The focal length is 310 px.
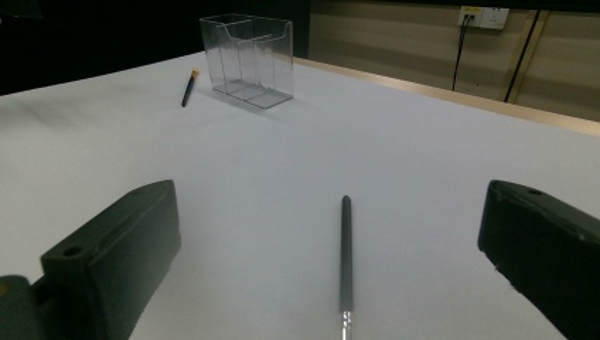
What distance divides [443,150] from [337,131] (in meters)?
0.114

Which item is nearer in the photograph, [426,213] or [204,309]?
[204,309]

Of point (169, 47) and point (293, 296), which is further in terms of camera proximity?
point (169, 47)

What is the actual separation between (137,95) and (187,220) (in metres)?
0.315

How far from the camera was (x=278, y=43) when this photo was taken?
38.5cm

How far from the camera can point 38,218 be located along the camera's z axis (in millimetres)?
245

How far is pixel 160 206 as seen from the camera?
0.247 ft

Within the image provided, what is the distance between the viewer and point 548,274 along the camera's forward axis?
0.064 metres

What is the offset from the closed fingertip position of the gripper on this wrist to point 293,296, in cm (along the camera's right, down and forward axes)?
(-1.2, 6.9, 6.9)

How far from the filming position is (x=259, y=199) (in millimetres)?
257

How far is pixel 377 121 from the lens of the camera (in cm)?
37.1

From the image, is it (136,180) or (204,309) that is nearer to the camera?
(204,309)

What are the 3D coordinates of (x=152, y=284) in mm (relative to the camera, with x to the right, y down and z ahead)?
(-35, 28, 73)

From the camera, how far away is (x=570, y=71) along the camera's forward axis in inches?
46.11

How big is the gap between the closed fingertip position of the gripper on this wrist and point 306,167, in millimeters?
181

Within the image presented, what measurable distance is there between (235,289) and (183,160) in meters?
0.167

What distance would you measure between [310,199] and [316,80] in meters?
0.295

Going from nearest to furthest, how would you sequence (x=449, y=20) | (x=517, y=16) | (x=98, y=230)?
(x=98, y=230)
(x=517, y=16)
(x=449, y=20)

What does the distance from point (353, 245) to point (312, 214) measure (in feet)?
0.139

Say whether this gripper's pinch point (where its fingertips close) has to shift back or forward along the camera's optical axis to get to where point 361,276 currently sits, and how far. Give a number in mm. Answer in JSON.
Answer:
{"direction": "forward", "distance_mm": 79}

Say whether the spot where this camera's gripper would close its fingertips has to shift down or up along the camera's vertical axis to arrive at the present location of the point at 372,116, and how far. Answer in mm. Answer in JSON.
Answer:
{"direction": "up", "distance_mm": 72}

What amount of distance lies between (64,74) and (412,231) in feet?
2.796

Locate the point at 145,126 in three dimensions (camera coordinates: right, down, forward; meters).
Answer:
(-0.190, -0.052, 0.376)

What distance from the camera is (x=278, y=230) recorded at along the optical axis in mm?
227

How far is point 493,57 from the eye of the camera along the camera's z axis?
4.227 ft

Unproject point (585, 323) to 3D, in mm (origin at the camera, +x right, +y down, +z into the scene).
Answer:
(59, 32, 63)

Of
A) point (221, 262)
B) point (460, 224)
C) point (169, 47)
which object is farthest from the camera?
point (169, 47)
